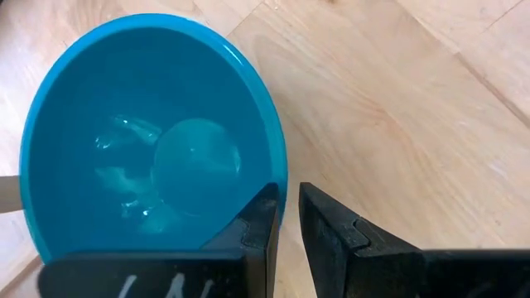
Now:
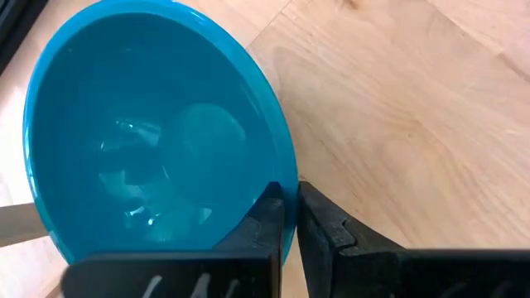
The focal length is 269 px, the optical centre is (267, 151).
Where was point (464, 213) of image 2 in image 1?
[420, 194]
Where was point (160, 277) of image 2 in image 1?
on the gripper
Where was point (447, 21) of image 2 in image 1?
[413, 20]
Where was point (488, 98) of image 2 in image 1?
[445, 92]
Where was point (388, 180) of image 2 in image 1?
[355, 163]
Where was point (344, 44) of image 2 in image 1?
[321, 36]
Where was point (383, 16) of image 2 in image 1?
[358, 11]
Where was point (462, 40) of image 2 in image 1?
[425, 38]
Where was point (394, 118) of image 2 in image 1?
[363, 107]
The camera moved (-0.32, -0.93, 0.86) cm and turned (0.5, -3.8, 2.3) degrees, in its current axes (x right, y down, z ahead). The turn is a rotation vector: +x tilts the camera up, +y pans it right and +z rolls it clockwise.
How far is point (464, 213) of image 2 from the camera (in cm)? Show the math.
Same point in image 1: (420, 194)
Lens distortion: small
With the camera's turn undone = (420, 194) rotated by (-0.5, 3.8, -2.3) degrees = (447, 191)
Parallax in y = 191 - 213 = -22 px
Pixels from centre = 191 - 151 = 40 px
Depth = (focal length × move down - pixels from centre × move ahead) / parallax = (269 × (-0.93) - 40 × 0.86) / (-22) = (-250.17 - 34.4) / (-22) = -284.57 / (-22) = 12.9 cm
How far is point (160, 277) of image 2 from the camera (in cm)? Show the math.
Same point in image 1: it moves with the camera, so can't triangulate
Estimated depth ≈ 3.5 cm
